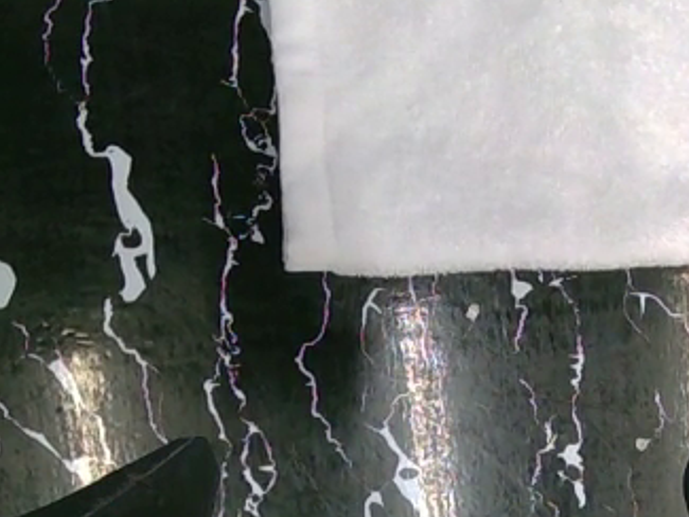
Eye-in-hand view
From the lens, pixel (107,147) is about 298 millimetres away.
From where the picture was taken, pixel (246,155) is about 303 millimetres away.
In this image, the depth of pixel (456,397) is roughly 310 millimetres.
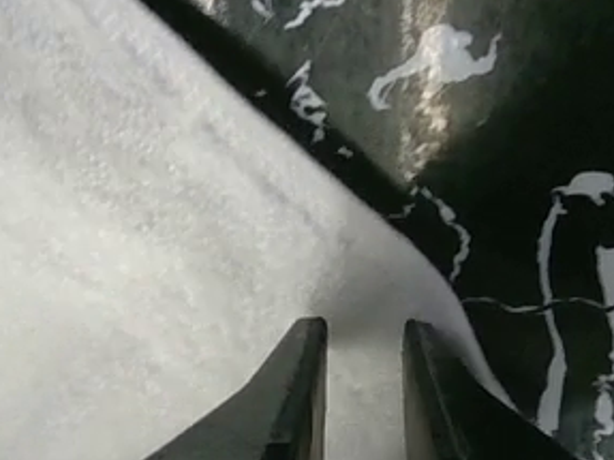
From the lens, pixel (88,191) is about 169 millimetres away.
From where the picture was taken, pixel (249,150) is about 150 millimetres away.
In this image, the depth of pixel (131,251) is roughly 173 millimetres.
